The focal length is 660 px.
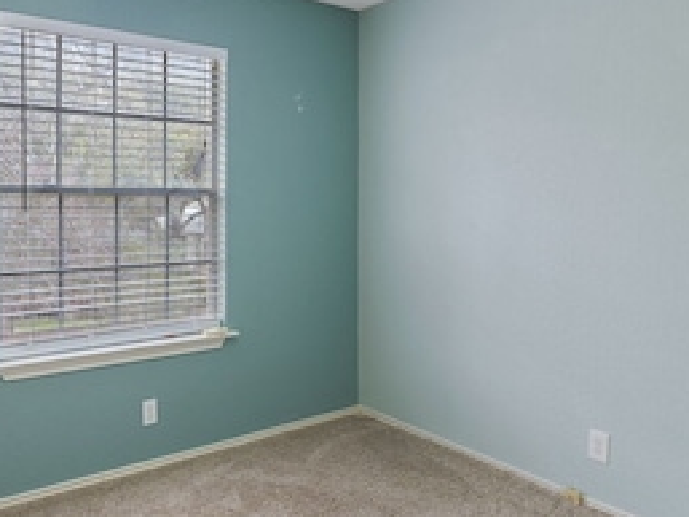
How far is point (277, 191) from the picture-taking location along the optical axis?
348 centimetres

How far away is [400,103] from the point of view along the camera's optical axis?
359 cm

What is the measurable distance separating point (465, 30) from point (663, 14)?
942mm

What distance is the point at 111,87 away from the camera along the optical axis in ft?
9.34

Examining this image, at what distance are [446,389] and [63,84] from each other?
2363 mm

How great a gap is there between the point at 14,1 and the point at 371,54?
1.95 meters

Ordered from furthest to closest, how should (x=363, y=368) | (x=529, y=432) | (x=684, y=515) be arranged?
(x=363, y=368) > (x=529, y=432) > (x=684, y=515)

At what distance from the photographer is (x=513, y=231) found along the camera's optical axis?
3.13 meters

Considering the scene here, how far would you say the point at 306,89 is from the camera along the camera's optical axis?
11.6 ft

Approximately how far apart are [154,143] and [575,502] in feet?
7.87

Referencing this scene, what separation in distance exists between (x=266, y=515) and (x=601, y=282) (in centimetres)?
164

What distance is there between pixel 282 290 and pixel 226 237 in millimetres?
468

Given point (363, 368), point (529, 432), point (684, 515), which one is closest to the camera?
point (684, 515)

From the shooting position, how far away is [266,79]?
3361mm

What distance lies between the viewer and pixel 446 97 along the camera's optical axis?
11.0 ft

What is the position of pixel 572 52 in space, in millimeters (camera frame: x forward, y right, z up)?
(2819, 939, 888)

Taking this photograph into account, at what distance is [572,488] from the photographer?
3.00 m

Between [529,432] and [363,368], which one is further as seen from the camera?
[363,368]

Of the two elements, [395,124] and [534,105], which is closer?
[534,105]

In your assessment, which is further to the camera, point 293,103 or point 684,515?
point 293,103

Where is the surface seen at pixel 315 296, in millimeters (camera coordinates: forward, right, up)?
(3726, -189, -182)

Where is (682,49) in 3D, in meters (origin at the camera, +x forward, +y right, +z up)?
(2.51, 1.22, 0.79)

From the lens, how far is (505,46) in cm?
307
